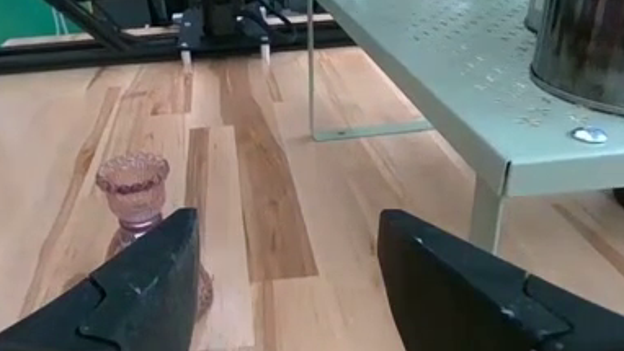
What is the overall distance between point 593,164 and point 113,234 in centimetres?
31.5

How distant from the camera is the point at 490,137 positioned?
0.167m

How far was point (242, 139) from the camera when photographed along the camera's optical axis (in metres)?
0.503

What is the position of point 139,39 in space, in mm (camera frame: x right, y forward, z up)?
(-244, 717, 192)

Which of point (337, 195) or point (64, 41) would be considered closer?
point (337, 195)

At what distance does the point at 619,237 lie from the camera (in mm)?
374

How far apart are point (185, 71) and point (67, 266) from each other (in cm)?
38.2

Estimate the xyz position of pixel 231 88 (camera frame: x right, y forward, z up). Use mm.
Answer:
(-96, 611, 102)

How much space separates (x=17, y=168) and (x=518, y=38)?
16.56 inches

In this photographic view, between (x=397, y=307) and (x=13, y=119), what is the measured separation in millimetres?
571

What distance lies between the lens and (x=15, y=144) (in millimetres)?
498

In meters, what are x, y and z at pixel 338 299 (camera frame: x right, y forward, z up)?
(0.015, 0.323, -0.073)

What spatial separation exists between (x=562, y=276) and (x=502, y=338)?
302 millimetres

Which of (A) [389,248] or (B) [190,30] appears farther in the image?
(B) [190,30]

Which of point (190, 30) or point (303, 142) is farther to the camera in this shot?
point (190, 30)

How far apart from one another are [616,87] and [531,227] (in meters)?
0.225

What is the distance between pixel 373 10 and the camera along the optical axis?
302mm

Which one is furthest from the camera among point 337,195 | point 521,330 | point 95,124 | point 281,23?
point 281,23

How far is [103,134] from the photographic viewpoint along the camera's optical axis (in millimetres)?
514

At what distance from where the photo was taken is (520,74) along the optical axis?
21.0 centimetres

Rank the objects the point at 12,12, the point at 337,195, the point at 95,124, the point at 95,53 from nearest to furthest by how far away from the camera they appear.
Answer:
the point at 337,195, the point at 95,124, the point at 95,53, the point at 12,12

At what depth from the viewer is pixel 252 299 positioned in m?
0.321

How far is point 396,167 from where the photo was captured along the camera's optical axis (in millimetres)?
455
